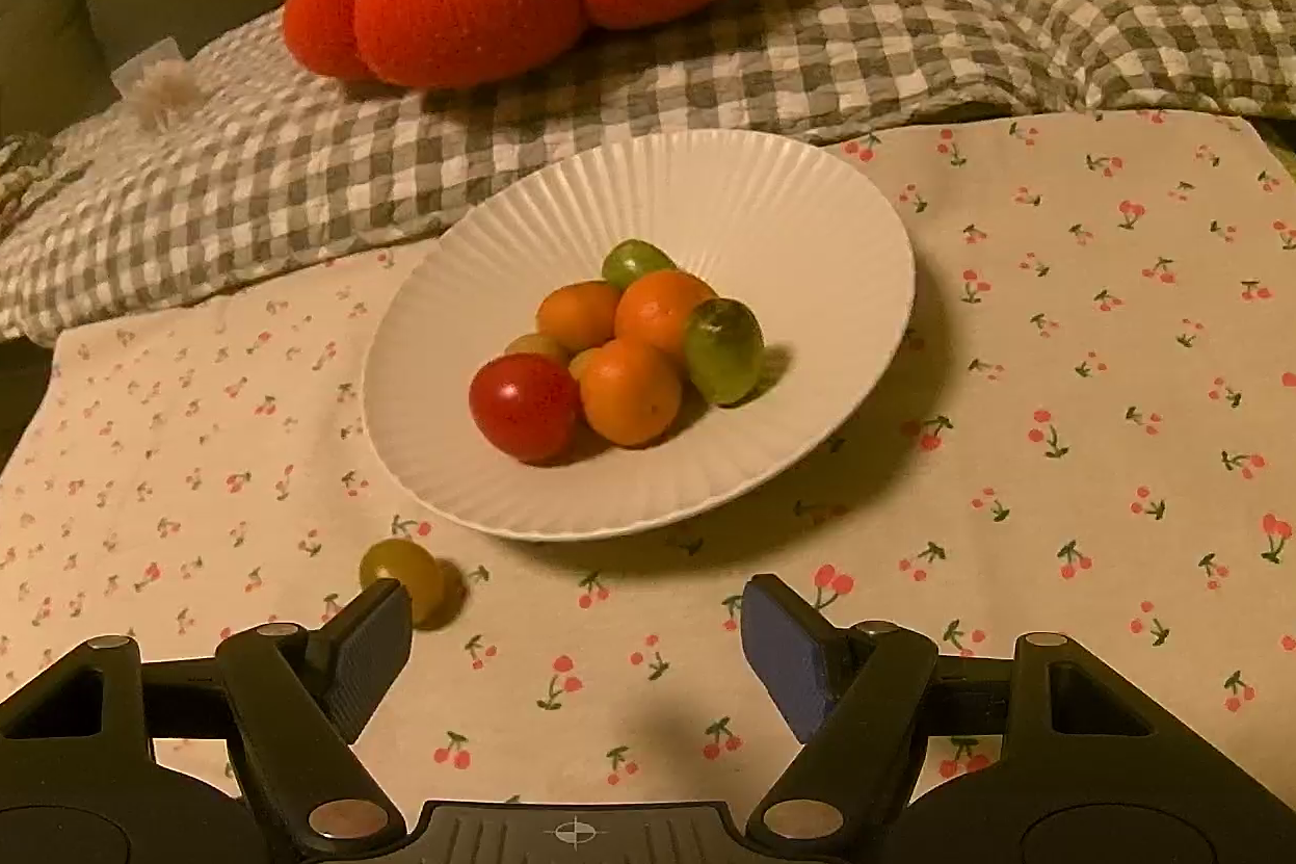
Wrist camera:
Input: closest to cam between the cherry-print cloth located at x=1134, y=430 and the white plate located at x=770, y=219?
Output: cherry-print cloth
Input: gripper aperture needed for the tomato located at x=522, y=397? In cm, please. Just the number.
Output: 3.9
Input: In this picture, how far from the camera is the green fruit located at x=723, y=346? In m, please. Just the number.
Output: 0.245
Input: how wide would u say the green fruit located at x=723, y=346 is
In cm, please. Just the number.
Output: 2.6
